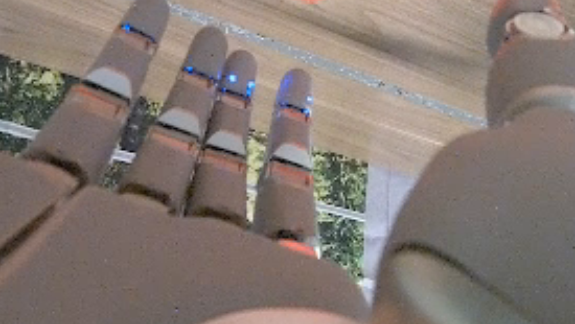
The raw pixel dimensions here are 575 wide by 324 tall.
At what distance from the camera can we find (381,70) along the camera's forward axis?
453 mm

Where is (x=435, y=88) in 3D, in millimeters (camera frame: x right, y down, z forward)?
(154, -72, 477)

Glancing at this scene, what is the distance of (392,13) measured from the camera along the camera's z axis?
35.5cm

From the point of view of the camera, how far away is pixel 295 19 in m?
0.385

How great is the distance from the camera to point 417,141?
0.644 meters

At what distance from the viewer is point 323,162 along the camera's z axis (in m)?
0.756

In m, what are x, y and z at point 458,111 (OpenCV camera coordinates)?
(0.194, -0.054, 0.523)

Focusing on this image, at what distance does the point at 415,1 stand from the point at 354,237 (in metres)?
0.475

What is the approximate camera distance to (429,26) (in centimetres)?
36.5

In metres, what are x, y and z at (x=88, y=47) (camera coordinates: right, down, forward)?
(-0.219, -0.118, 0.503)

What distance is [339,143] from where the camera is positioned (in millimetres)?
706

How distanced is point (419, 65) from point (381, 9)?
0.098 meters

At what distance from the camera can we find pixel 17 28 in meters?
0.482

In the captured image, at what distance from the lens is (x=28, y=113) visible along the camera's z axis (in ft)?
1.880
